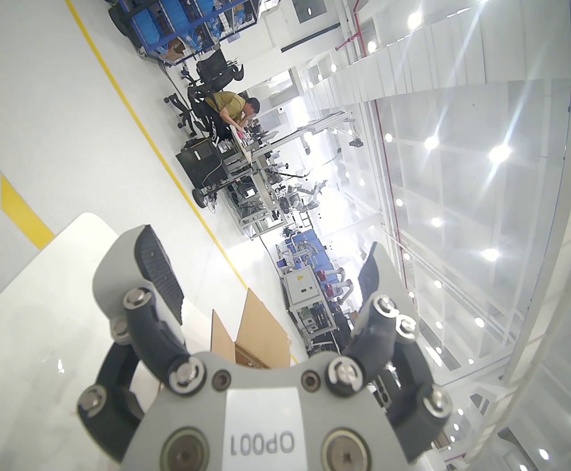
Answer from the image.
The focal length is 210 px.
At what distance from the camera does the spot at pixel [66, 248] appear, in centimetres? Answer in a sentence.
From the lens, the spot at pixel [66, 248] is about 34.7 cm away.

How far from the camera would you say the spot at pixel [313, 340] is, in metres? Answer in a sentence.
From the viewpoint of this photo, the spot at pixel [313, 340] is 5.126 m away.

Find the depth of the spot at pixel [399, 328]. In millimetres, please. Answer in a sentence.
From the lens, the spot at pixel [399, 328] is about 87 mm away.

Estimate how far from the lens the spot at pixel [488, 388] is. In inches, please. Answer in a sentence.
The spot at pixel [488, 388] lies at roughly 166.7 in from the camera.

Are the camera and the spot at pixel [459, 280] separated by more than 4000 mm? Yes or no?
yes

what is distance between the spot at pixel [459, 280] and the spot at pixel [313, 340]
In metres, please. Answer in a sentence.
The distance of the spot at pixel [459, 280] from the spot at pixel [313, 340] is about 3.739 m.

